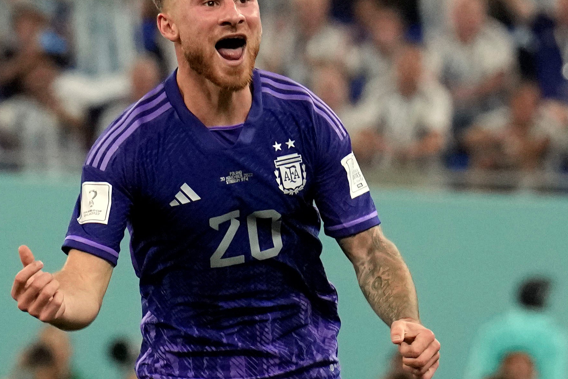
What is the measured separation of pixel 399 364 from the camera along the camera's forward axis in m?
18.0

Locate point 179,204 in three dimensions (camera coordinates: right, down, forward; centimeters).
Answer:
(-30, 4, 870)

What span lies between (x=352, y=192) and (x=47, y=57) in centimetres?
1182

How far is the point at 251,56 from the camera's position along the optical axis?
8718mm

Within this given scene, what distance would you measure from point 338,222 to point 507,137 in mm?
10006

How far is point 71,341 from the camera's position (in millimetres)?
18900

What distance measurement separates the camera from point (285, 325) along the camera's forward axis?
8913mm

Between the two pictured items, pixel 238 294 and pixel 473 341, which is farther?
pixel 473 341

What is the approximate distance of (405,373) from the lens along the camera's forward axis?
1736cm

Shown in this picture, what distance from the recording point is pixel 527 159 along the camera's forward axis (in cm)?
1896

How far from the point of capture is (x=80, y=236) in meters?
8.66

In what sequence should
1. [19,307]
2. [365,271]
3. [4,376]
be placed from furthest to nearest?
[4,376] → [365,271] → [19,307]

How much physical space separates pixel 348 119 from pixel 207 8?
34.8ft

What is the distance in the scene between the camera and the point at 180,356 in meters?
8.87

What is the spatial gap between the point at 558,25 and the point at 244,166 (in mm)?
11501

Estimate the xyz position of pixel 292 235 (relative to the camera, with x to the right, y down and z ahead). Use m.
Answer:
(0.03, 0.13, 8.94)

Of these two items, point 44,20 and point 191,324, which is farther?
point 44,20

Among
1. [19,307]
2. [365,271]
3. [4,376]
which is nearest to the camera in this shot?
[19,307]

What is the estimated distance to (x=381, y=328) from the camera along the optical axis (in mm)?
19223

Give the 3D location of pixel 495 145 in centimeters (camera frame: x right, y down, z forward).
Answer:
(133, -28, 1898)

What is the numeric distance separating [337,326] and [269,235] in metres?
0.67

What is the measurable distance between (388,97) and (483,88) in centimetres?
68
